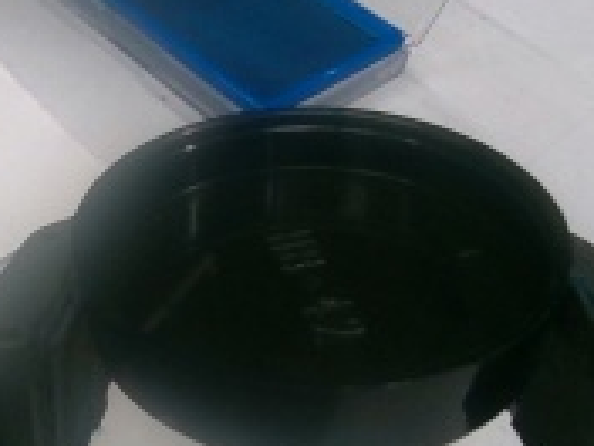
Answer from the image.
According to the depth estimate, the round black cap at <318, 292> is 10.8 centimeters from the camera.
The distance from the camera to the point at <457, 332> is 9.8 centimeters.
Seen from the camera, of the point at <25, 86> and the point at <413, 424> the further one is the point at <25, 86>.
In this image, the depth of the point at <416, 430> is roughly 7.9 centimeters.
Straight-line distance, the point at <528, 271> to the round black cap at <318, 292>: 2.9 centimeters.
